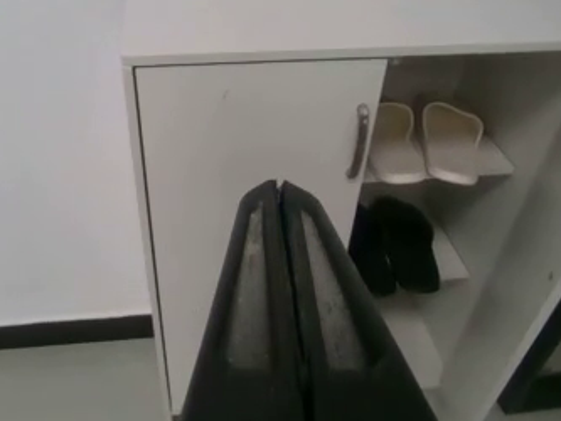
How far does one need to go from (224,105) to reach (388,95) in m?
0.456

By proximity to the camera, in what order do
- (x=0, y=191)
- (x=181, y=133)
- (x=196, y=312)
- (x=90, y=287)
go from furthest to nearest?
(x=90, y=287)
(x=0, y=191)
(x=196, y=312)
(x=181, y=133)

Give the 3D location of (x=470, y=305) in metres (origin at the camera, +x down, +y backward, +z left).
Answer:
(0.158, -0.932, -0.312)

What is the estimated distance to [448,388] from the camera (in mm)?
1027

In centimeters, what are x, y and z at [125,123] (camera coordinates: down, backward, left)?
(-13.6, -84.9, 24.4)

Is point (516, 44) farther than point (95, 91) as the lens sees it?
No

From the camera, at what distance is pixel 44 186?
907 mm

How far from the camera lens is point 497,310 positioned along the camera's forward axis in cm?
87.2

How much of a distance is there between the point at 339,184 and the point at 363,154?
0.162 ft

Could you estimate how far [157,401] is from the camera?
1097 millimetres

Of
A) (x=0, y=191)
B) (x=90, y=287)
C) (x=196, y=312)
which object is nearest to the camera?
(x=196, y=312)

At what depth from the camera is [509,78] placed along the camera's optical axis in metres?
0.800

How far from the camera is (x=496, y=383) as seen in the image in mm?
907

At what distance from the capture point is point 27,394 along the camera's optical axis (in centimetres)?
107.5

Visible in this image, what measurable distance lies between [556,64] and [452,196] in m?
0.322

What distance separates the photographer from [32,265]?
3.336 feet

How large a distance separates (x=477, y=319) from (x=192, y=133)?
0.608 m

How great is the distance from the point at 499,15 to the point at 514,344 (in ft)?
1.597

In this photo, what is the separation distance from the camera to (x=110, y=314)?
1146 mm

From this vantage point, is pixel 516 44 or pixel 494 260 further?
pixel 494 260

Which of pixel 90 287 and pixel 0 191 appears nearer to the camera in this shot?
pixel 0 191

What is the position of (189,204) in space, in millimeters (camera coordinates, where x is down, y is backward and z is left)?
(-6, -605, 102)

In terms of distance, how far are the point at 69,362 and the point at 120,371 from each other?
0.365 ft
